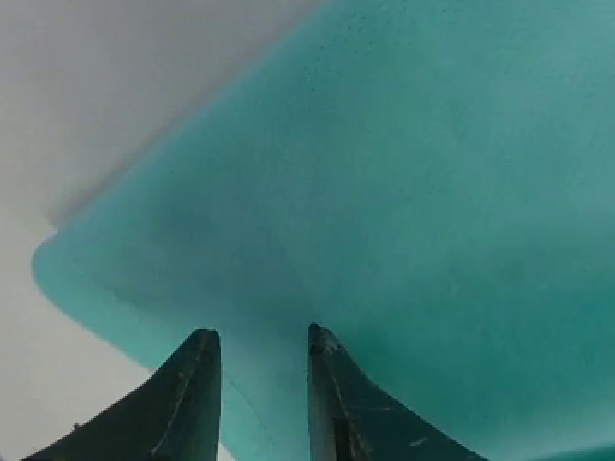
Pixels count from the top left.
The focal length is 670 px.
### Can you confirm the teal cloth seen at 509,168 lies to the right of the end effector?
yes

### How far forward, along the gripper's axis, is the teal cloth seen at 509,168 from the tips of the jaws? (Unit: centimeters)
0.9

